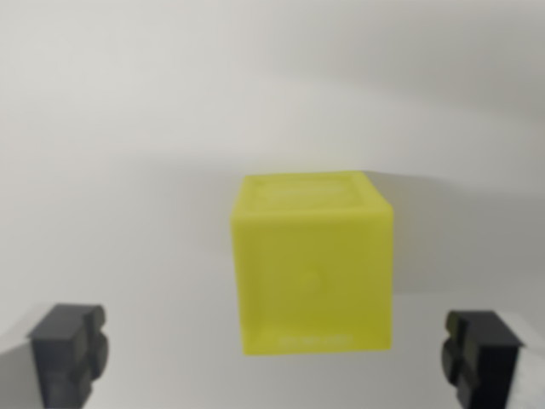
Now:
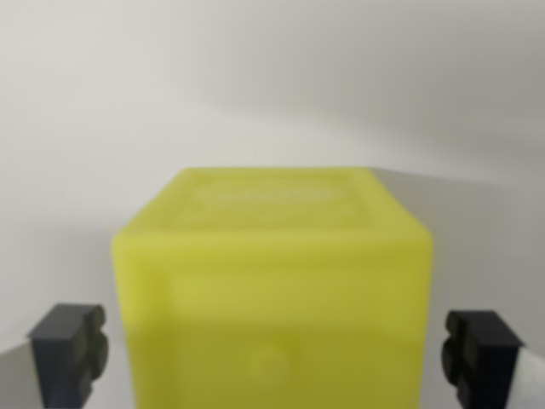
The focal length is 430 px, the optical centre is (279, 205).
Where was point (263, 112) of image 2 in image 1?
[295, 138]
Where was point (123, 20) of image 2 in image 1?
[205, 85]
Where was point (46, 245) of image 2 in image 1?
[153, 230]
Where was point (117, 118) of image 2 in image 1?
[201, 145]
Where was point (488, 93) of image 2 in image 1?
[439, 120]
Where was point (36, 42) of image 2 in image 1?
[150, 100]
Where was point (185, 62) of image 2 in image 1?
[244, 109]
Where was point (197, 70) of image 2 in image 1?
[252, 113]
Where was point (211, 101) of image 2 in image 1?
[261, 133]
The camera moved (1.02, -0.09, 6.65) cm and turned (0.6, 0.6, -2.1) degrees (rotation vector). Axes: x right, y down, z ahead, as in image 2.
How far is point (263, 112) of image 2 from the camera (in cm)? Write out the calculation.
Match in image 1: (295, 138)
Lens distortion: small
With the camera's turn undone = (295, 138) rotated by (-0.6, -0.6, 2.1) degrees = (293, 143)
Shift in y = 143 - 112 = 31 px
Pixels from centre = 143 - 205 = -62 px
Depth = (focal length * move down - pixels from centre * move ahead) / shift = (430 * (-0.09) - (-62) * 6.65) / 31 = (-38.7 - (-412.3)) / 31 = 373.6 / 31 = 12.1 cm
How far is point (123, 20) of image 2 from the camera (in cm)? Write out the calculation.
Match in image 1: (205, 85)
Lens distortion: small
With the camera's turn undone = (205, 85) rotated by (-0.6, -0.6, 2.1) degrees = (205, 87)
Shift in x = 205 - 123 = 82 px
Pixels from centre = 205 - 279 = -74 px
Depth = (focal length * move right - pixels from centre * move ahead) / shift = (430 * 1.02 - (-74) * 6.65) / 82 = (438.6 - (-492.1)) / 82 = 930.7 / 82 = 11.4 cm
